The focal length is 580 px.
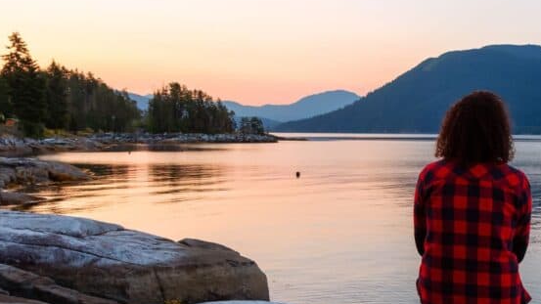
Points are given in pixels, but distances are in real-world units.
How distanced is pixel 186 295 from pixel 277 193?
34221 mm

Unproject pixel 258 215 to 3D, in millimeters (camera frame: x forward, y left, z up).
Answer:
(35791, 666, -3933)

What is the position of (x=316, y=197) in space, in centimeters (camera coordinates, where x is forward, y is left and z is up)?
(4493, -362, -360)

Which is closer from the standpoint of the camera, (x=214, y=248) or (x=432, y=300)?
(x=432, y=300)

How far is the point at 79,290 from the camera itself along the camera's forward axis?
13.4 meters

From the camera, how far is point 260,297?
15.3 meters

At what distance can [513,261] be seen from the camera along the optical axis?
477 cm

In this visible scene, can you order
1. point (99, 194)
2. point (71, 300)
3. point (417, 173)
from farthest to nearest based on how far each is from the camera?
point (417, 173) > point (99, 194) > point (71, 300)

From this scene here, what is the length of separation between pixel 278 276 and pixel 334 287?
105 inches

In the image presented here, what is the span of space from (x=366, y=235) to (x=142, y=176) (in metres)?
37.4

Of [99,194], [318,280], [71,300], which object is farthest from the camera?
[99,194]

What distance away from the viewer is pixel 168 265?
14249mm

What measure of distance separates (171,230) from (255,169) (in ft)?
148

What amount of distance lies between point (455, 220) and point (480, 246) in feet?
1.00

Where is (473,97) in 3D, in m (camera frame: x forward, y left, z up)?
(4.98, -1.78, 0.48)

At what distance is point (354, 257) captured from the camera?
23863 mm

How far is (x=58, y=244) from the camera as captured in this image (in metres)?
14.2

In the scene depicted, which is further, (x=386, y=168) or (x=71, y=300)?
(x=386, y=168)

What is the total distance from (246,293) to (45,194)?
111 feet

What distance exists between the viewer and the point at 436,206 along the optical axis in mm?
4810

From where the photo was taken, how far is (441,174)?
4872 millimetres

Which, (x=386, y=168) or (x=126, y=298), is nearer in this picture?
(x=126, y=298)

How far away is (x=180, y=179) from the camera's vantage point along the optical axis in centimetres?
5986
